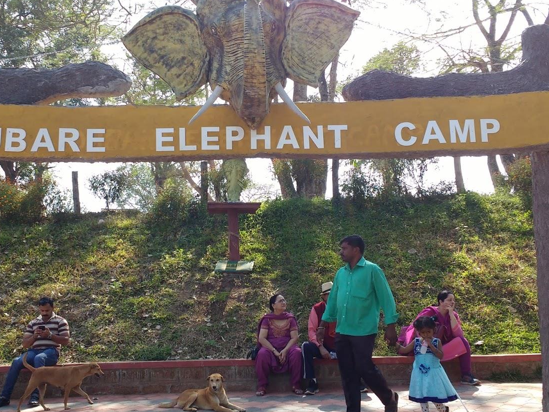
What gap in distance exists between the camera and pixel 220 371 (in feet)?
23.7

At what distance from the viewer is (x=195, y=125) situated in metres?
4.71

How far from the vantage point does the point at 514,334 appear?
8.35 metres

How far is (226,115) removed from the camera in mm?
4730

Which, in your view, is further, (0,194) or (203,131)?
(0,194)

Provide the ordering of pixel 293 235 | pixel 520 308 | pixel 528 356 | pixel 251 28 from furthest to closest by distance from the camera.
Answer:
pixel 293 235 > pixel 520 308 > pixel 528 356 > pixel 251 28

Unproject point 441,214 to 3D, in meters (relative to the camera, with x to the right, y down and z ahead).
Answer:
(2.97, 0.14, 11.85)

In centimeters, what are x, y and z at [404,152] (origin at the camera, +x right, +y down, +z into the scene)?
(92, -38, 472)

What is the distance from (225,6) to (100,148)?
1.36 metres

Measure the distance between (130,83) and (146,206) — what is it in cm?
888

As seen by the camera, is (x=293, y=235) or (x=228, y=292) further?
(x=293, y=235)

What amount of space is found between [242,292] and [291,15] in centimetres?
535

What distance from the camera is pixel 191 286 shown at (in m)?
9.64

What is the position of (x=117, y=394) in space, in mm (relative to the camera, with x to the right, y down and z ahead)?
(-1728, 2082, 7147)

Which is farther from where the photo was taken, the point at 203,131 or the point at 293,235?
the point at 293,235

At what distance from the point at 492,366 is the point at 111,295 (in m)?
5.17

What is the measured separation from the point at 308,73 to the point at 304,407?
3076mm

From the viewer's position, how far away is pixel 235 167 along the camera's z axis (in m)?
12.2

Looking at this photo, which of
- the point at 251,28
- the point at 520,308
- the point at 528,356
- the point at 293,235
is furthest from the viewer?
the point at 293,235

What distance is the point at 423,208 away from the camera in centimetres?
1225

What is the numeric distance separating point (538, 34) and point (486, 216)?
283 inches

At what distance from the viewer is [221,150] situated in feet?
15.4

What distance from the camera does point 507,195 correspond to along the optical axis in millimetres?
12762
